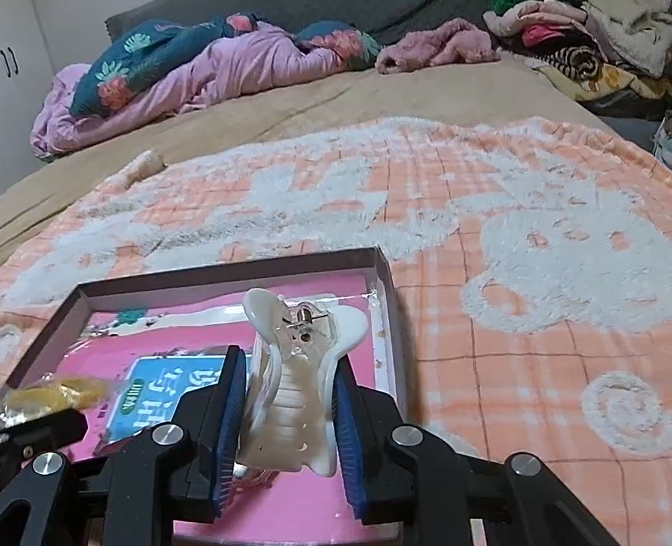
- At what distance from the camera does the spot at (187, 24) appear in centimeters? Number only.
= 171.9
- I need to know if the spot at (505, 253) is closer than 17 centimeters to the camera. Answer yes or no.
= No.
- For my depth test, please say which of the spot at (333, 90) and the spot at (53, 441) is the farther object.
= spot at (333, 90)
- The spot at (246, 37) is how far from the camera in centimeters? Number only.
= 128.2
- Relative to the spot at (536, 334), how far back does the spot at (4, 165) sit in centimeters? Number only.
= 152.9
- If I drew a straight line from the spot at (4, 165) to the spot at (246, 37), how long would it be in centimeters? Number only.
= 182.3
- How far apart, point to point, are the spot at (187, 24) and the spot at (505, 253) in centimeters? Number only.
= 211.2
